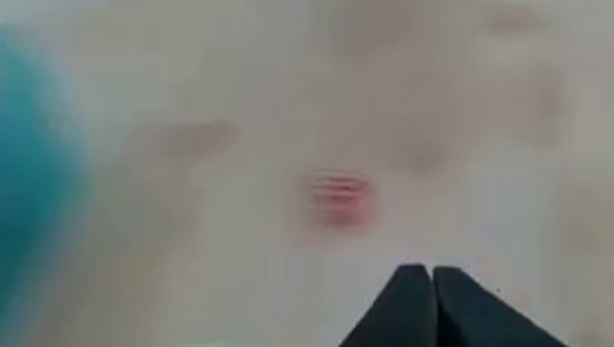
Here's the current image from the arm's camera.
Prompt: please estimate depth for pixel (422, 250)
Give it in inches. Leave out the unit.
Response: 9.8

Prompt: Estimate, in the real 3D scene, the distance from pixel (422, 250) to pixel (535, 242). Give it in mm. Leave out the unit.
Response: 39

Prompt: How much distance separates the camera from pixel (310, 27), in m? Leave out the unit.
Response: 0.341

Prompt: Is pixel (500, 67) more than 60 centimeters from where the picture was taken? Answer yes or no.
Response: no

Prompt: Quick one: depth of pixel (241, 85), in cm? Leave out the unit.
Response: 32.4

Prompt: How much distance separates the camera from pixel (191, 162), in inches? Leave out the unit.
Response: 11.8

